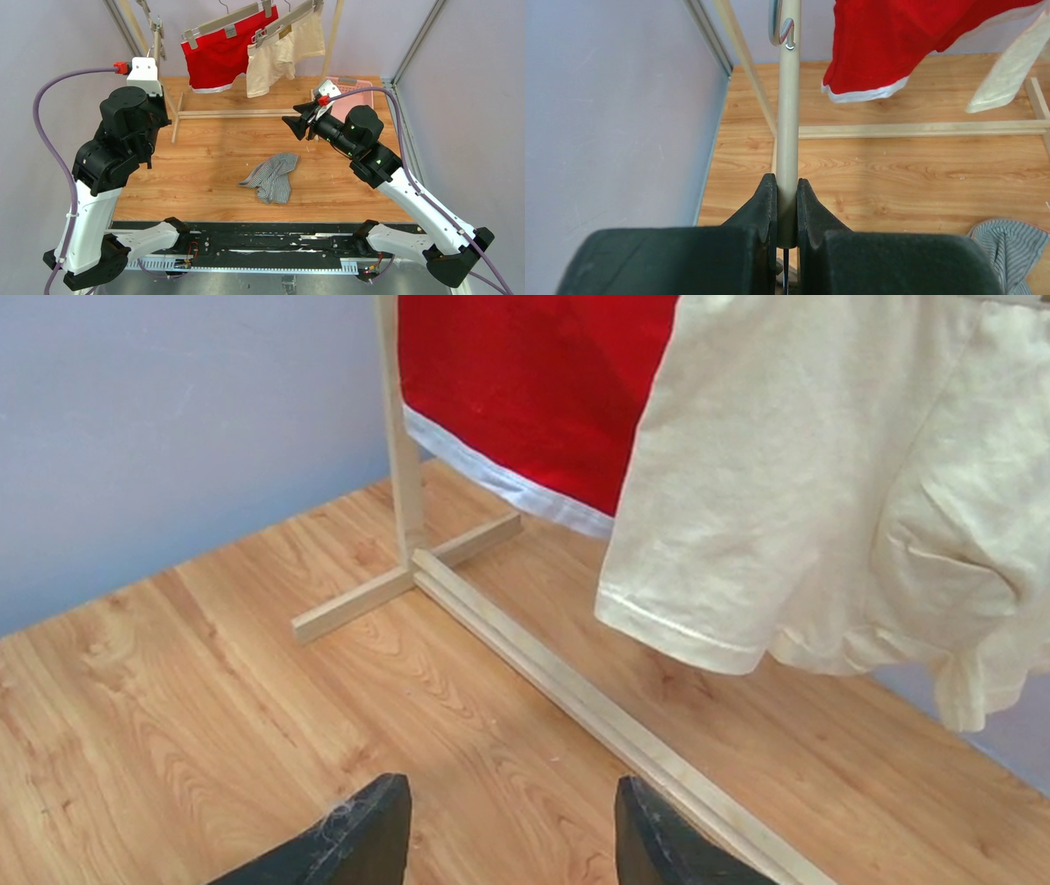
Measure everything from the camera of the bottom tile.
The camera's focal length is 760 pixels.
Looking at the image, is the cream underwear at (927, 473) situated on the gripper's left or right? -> Right.
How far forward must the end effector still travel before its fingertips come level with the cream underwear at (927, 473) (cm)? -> 17.1 cm.
